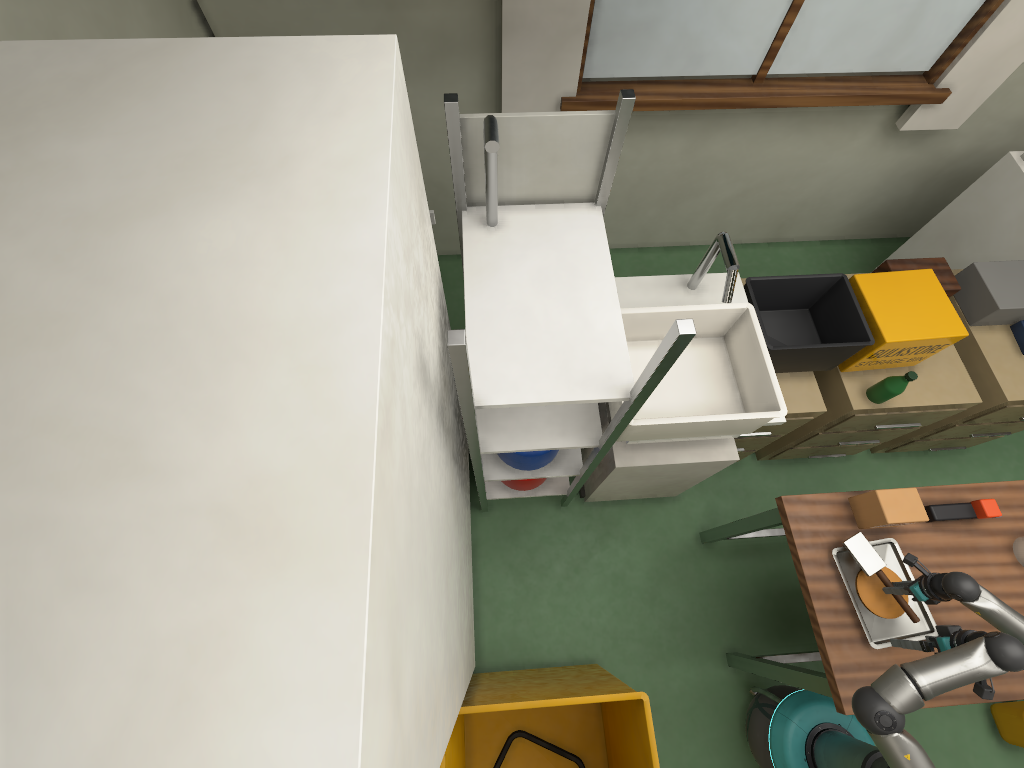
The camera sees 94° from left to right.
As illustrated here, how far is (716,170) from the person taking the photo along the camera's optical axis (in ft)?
7.973

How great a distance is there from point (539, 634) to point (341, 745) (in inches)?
73.81

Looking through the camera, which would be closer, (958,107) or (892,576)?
(892,576)

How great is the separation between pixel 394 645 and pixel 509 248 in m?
0.962

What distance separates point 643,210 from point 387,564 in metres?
2.587

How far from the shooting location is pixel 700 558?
2208mm

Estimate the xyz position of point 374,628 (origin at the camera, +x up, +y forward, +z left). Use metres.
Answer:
(-0.229, 0.445, 0.129)

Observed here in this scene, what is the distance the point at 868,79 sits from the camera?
6.587 feet

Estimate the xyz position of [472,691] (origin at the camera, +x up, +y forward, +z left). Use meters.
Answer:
(-1.043, 1.616, 0.134)

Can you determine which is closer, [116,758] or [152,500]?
[116,758]

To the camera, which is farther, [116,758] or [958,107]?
[958,107]

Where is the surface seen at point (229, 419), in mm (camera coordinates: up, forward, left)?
(-37, 496, 294)

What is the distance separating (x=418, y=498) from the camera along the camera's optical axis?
742mm

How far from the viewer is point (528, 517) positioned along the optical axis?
7.432 ft

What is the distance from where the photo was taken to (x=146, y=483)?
467 millimetres

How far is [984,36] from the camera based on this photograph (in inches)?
71.31

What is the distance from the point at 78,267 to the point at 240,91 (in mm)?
342

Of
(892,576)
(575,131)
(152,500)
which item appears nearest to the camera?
(152,500)

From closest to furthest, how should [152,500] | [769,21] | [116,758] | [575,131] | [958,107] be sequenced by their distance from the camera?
1. [116,758]
2. [152,500]
3. [575,131]
4. [769,21]
5. [958,107]

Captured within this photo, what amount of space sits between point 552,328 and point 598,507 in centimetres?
140.1

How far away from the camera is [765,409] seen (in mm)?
1344

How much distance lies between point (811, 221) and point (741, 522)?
1.998 metres

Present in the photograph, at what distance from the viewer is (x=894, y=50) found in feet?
6.242
